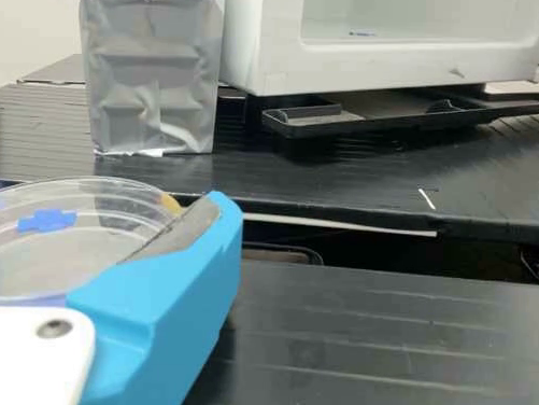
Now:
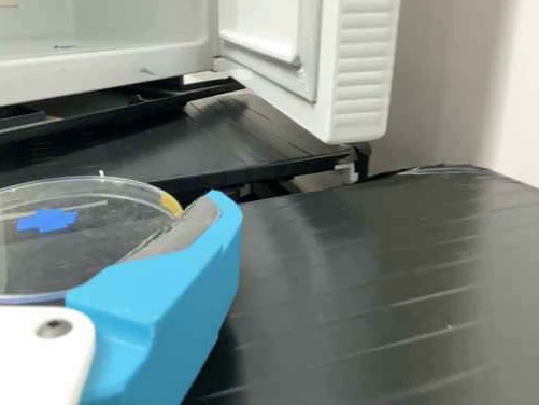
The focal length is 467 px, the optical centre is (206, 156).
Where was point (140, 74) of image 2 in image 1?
[449, 76]
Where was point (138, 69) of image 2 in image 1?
[448, 69]
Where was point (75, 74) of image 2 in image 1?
[382, 68]
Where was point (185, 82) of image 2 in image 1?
[489, 91]
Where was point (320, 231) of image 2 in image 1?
out of view
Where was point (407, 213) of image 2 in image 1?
out of view
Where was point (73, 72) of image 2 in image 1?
[380, 65]
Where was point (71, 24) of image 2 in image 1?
[345, 9]
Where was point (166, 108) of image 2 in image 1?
[479, 121]
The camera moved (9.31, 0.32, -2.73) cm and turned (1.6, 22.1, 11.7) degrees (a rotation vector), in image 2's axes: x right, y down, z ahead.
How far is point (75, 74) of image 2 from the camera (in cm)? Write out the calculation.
In image 1: (382, 68)
Lens distortion: small
Without the rotation = (382, 68) rotated by (-1.6, -22.1, -11.7) degrees = (176, 72)
Shift in x = 176 - 75 = 101 px
Pixels from centre = 176 - 206 = -30 px
Depth = (focal length · move right - pixels from centre · move ahead) / shift = (467 · 9.31 - (-30) · (-2.73)) / 101 = (4347.77 - 81.9) / 101 = 4265.87 / 101 = 42.2 cm
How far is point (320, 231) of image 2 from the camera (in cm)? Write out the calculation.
In image 1: out of view, so can't triangulate
Depth by eye ≈ 22.7 cm
